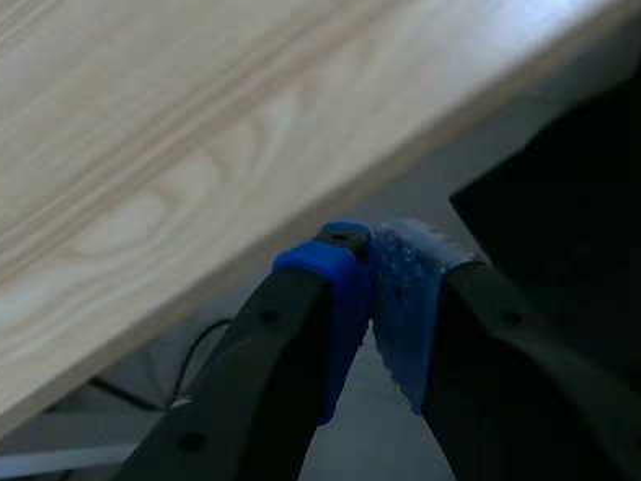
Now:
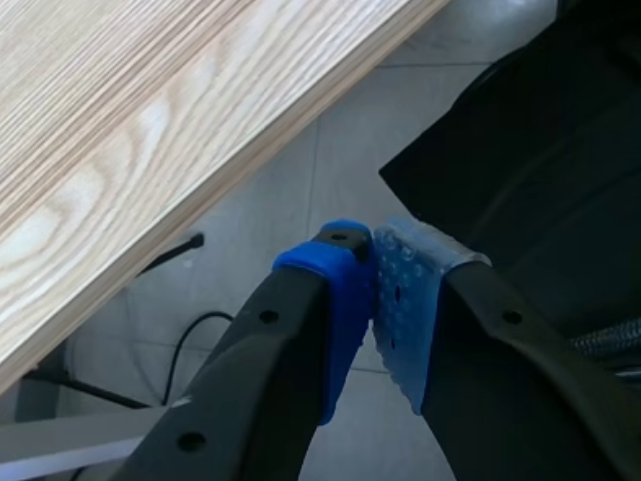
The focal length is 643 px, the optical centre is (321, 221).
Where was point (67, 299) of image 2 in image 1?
[169, 295]
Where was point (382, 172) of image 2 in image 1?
[453, 199]
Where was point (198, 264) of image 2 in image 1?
hidden
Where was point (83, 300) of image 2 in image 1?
[185, 299]
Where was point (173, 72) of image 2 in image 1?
[309, 66]
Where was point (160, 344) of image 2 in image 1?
[172, 346]
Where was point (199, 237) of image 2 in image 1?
hidden
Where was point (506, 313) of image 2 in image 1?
on the gripper
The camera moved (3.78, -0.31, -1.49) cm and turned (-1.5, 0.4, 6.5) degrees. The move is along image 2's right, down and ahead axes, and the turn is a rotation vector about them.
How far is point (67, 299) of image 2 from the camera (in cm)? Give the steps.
Match in image 1: (169, 295)
Lens distortion: small
Without the rotation = (169, 295) rotated by (1.5, -0.4, -6.5) degrees = (173, 295)
Disparity in x = 173 − 67 = 106 px
Pixels from centre = 173 − 321 = -148 px
Depth = (focal length × move right − pixels from centre × move ahead) ÷ disparity = (643 × 3.78 − (-148) × (-1.49)) ÷ 106 = (2430.54 − 220.52) ÷ 106 = 2210.02 ÷ 106 = 20.8 cm
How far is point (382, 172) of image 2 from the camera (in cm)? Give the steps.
Match in image 1: (453, 199)
Lens distortion: small
Without the rotation = (453, 199) rotated by (1.5, -0.4, -6.5) degrees = (444, 168)
Disparity in x = 444 − 382 = 62 px
Pixels from centre = 444 − 321 = 123 px
Depth = (focal length × move right − pixels from centre × move ahead) ÷ disparity = (643 × 3.78 − 123 × (-1.49)) ÷ 62 = (2430.54 − (-183.27)) ÷ 62 = 2613.81 ÷ 62 = 42.2 cm
